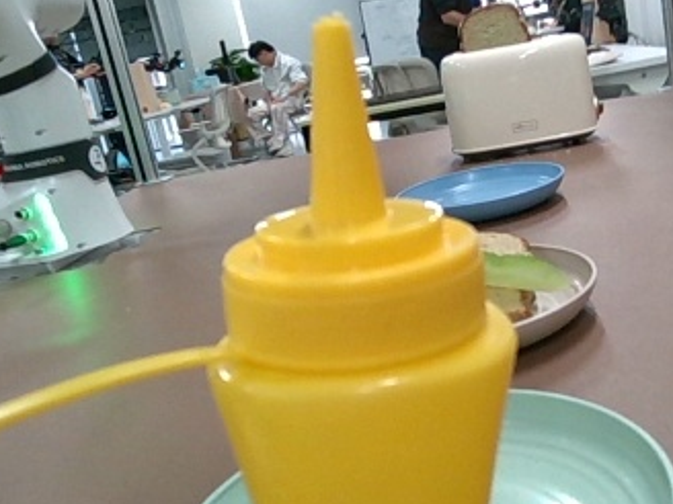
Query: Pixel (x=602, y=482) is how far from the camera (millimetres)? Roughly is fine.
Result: 317mm
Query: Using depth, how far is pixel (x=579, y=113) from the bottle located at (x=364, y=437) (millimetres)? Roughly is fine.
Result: 1169mm
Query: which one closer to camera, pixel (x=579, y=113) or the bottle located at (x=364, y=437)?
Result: The bottle located at (x=364, y=437)
